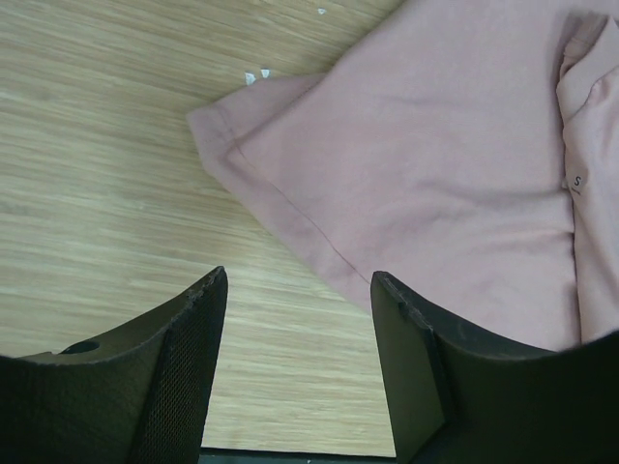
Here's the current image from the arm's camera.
[request] How far away along the pointing direction is the pink cloth seen at 409,163 from the gripper fingertips, in centimeters? Tell me briefly.
[reply] Roughly 12.5 cm.
[request] Is the gripper's aim off the pink cloth seen at 409,163 by no more than 4 cm?
[reply] No.
